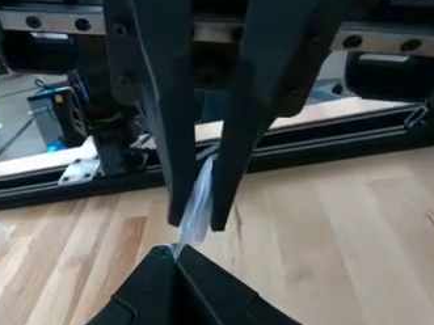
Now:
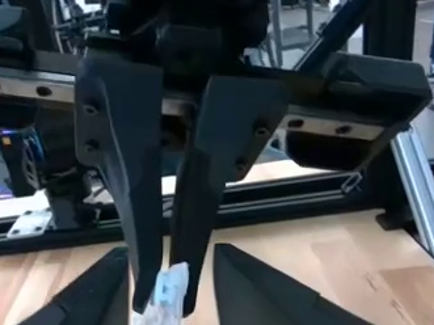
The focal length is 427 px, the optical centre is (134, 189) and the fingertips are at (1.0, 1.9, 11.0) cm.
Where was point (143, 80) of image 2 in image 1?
out of view
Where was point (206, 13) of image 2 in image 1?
out of view
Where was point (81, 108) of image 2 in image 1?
[112, 28]
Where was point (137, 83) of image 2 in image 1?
out of view
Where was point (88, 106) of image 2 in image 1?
[118, 25]
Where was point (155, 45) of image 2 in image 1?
out of view
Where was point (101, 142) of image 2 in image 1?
[135, 70]
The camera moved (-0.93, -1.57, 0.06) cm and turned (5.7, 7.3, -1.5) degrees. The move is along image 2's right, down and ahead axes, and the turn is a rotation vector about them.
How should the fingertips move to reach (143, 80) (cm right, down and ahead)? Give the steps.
Same point in image 1: out of view, so can't triangulate
Depth by eye ≈ 14.2 cm
Right of the camera = (x − centre x) × depth / focal length = (143 − 134) × 14.2 / 427 = 0.3 cm
Down from the camera = (y − centre y) × depth / focal length = (80 − 189) × 14.2 / 427 = -3.6 cm
Offset = (right, down, depth) − fingertips = (0.3, -3.6, 14.2) − (1.0, 1.9, 11.0) = (-0.7, -5.5, 3.2) cm
Would closing now pinch that exact spot? no
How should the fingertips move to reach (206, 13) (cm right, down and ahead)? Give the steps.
Same point in image 1: out of view, so can't triangulate
Depth by eye ≈ 15.3 cm
Right of the camera = (x − centre x) × depth / focal length = (206 − 134) × 15.3 / 427 = 2.6 cm
Down from the camera = (y − centre y) × depth / focal length = (13 − 189) × 15.3 / 427 = -6.3 cm
Offset = (right, down, depth) − fingertips = (2.6, -6.3, 15.3) − (1.0, 1.9, 11.0) = (1.6, -8.2, 4.3) cm
Would closing now pinch that exact spot? no
